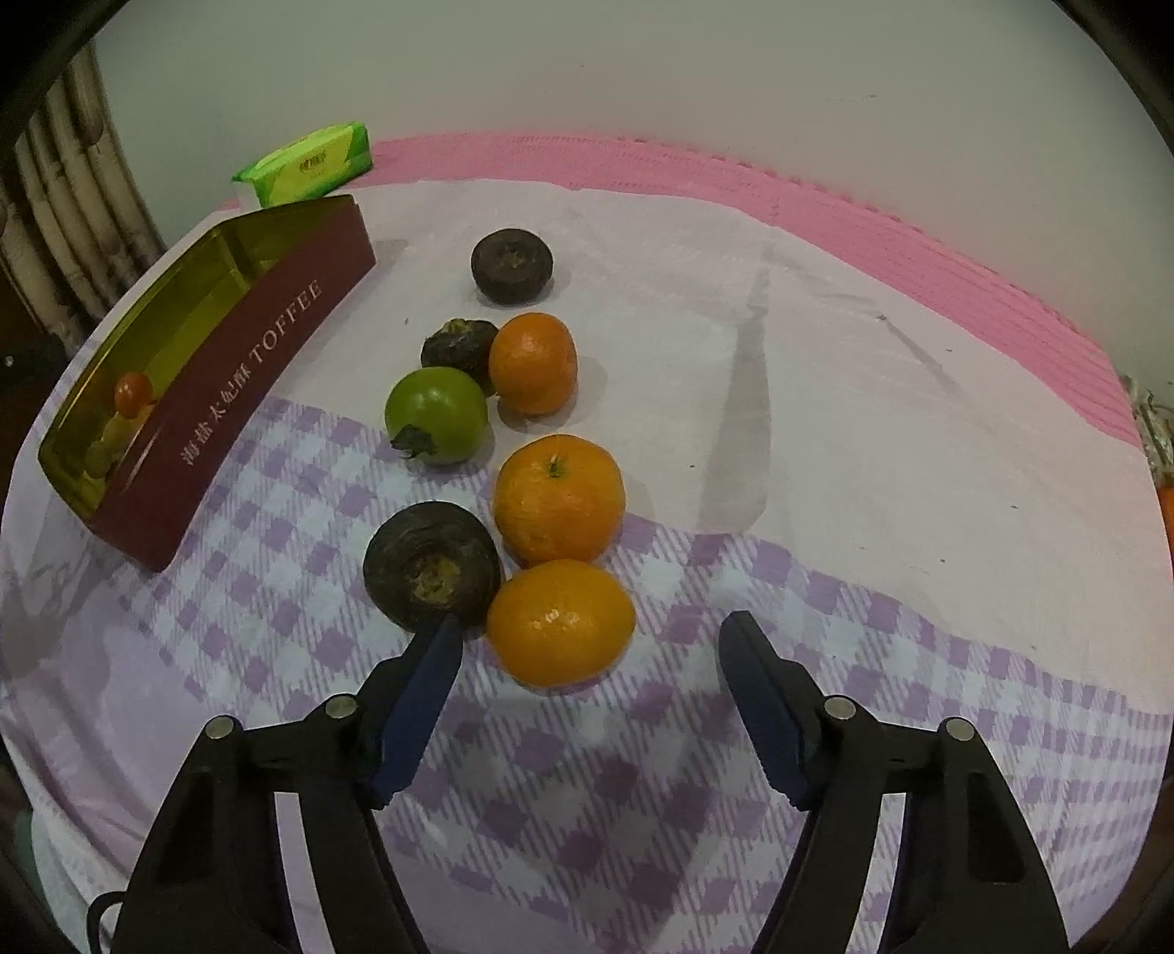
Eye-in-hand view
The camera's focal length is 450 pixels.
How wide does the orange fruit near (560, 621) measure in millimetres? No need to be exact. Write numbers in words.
thirty-nine millimetres
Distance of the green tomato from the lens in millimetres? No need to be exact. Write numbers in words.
one hundred forty millimetres
